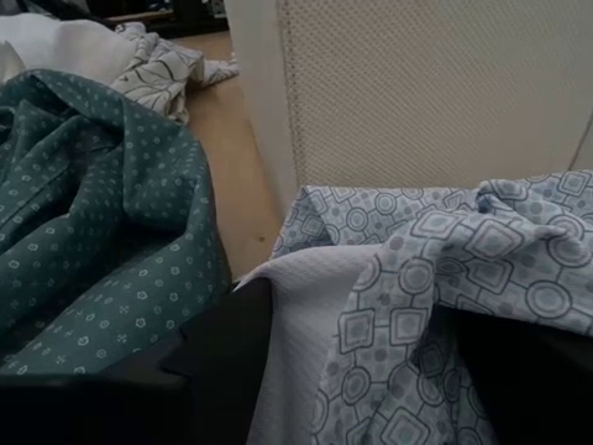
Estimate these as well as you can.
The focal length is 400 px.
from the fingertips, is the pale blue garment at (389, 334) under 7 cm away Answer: yep
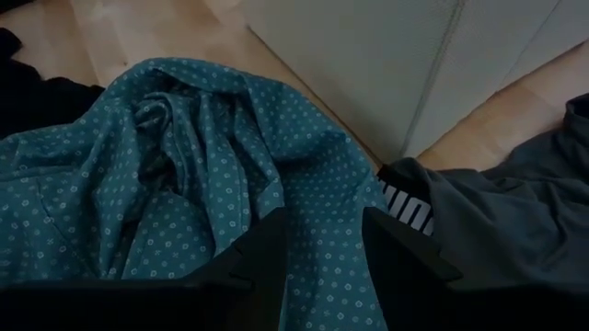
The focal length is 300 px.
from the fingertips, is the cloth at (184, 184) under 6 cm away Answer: nope
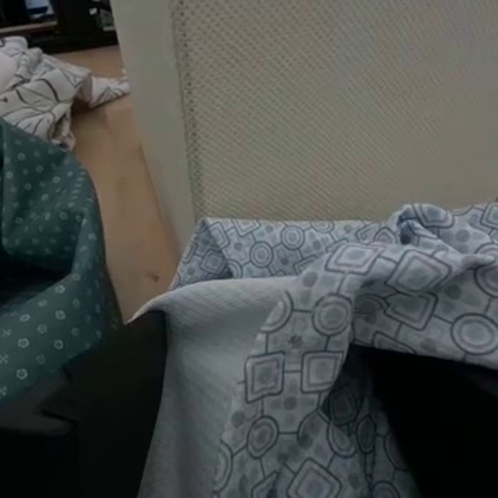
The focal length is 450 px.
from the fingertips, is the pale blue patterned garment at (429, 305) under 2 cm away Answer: nope
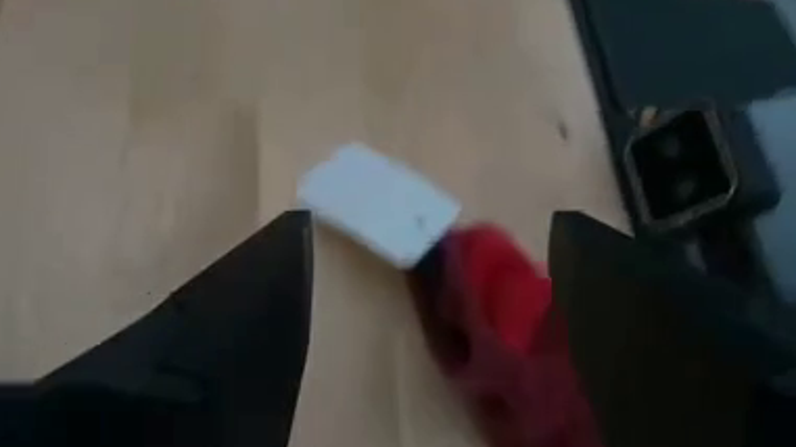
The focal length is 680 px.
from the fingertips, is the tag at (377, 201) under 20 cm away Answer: yep
